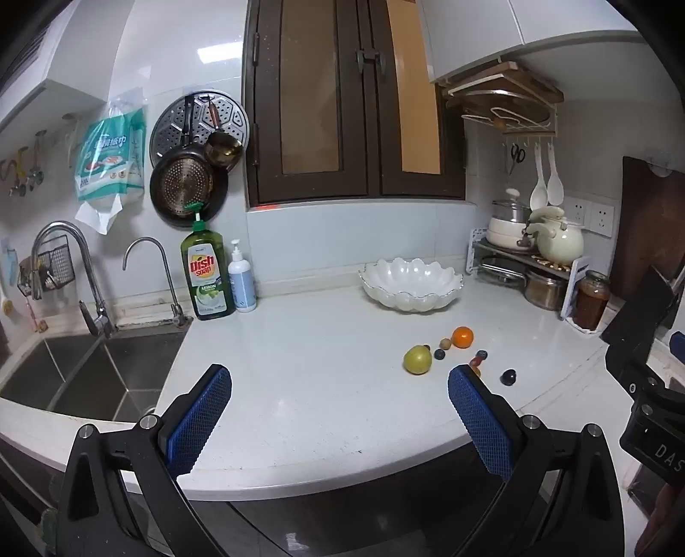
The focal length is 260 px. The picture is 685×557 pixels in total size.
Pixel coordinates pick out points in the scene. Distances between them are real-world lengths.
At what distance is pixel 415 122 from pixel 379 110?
0.14 meters

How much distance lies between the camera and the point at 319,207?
70.8 cm

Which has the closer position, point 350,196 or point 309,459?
point 309,459

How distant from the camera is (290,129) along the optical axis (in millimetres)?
674

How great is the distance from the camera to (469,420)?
8.8 centimetres

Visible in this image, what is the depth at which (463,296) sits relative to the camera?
703 mm

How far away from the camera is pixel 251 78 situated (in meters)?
0.56

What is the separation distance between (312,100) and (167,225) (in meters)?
0.57

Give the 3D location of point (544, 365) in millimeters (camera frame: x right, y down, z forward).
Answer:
(404, 147, 388)

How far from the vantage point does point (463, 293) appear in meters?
0.72

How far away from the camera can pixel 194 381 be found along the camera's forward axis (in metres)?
0.41

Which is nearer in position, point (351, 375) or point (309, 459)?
point (309, 459)

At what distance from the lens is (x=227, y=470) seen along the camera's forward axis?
0.25 metres

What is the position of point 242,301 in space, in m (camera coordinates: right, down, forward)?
(-0.250, 0.028, 0.648)

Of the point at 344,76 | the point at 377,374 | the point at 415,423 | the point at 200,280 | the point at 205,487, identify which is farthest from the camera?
the point at 344,76

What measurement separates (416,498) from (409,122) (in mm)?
1024

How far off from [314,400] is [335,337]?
18.4cm

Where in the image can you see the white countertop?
[300, 364]
